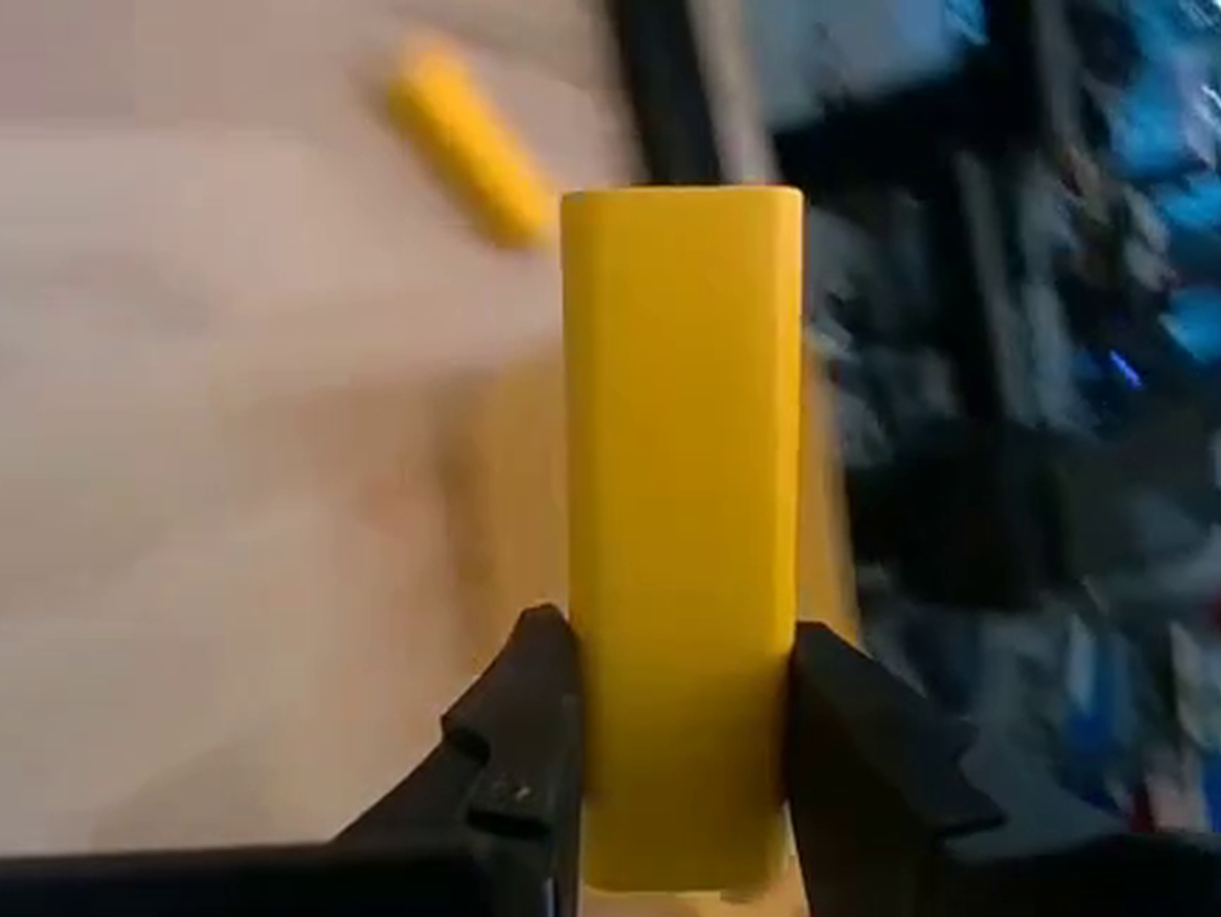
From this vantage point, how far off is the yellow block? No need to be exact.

9 cm

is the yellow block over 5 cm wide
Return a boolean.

false

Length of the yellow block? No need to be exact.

7 cm

